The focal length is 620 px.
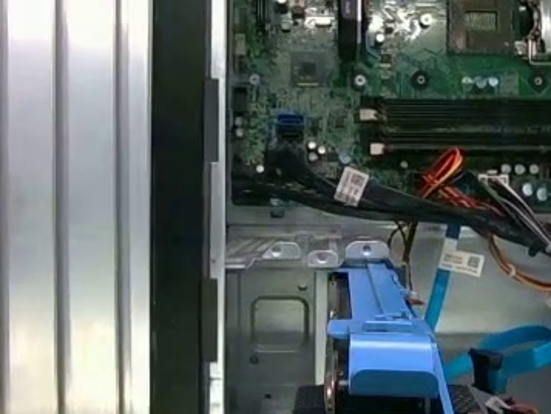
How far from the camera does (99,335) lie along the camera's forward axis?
42.1 cm

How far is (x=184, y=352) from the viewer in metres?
0.235

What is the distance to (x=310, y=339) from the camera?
0.403m

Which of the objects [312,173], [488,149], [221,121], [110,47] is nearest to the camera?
[221,121]

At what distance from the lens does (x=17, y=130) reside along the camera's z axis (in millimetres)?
420

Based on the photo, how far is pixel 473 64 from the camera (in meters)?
0.376

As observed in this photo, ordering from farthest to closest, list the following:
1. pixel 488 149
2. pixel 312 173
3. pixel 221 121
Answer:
1. pixel 488 149
2. pixel 312 173
3. pixel 221 121

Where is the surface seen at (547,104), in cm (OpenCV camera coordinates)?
(17.0, -6.4, 36.6)

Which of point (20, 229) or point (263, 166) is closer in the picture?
point (263, 166)

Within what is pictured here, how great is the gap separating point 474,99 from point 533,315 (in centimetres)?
14.8

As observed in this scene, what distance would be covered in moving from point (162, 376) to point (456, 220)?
6.65 inches

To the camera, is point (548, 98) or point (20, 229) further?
point (20, 229)

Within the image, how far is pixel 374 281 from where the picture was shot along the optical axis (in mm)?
182

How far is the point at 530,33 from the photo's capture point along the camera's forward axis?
1.203 feet

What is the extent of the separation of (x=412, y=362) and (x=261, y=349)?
0.976 feet

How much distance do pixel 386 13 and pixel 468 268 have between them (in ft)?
0.548

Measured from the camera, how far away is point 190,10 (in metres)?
0.231

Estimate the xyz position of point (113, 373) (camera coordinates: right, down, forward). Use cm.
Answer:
(-10.5, 10.9, 42.1)

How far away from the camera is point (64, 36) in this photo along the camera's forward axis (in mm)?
415

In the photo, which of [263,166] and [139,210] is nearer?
[263,166]

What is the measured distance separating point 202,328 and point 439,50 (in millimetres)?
240

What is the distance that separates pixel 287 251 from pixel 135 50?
0.746 feet

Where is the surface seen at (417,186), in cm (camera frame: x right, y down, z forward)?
(8.5, -1.3, 36.2)
